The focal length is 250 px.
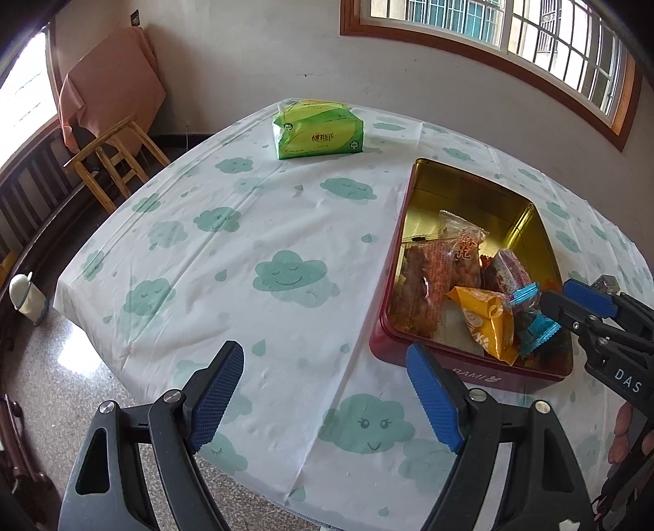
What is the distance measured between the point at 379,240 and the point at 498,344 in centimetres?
15.7

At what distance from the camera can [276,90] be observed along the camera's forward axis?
1139 millimetres

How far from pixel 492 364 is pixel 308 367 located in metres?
0.131

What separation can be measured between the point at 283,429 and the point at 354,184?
28.6 centimetres

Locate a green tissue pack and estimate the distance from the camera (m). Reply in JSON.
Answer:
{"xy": [317, 131], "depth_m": 0.325}

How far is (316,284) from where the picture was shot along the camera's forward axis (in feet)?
0.728

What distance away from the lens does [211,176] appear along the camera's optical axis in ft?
1.087

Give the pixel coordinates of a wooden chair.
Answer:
[108, 162]

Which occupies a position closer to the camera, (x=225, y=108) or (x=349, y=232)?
(x=349, y=232)

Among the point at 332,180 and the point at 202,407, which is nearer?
the point at 202,407

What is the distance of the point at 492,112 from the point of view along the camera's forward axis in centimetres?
77.5

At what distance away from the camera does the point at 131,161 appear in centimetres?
72.8

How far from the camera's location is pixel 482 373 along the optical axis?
144mm

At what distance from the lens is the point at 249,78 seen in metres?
1.118

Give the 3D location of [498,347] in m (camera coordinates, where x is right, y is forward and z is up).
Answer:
(0.113, 0.132, -0.046)

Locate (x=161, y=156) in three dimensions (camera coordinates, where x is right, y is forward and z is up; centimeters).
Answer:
(-71.1, 82.9, 52.5)

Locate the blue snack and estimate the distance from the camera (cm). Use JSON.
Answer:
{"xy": [534, 323], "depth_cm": 14.8}

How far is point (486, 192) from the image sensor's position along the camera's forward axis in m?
0.264

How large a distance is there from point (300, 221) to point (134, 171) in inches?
39.46

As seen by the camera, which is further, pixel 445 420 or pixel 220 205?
pixel 220 205
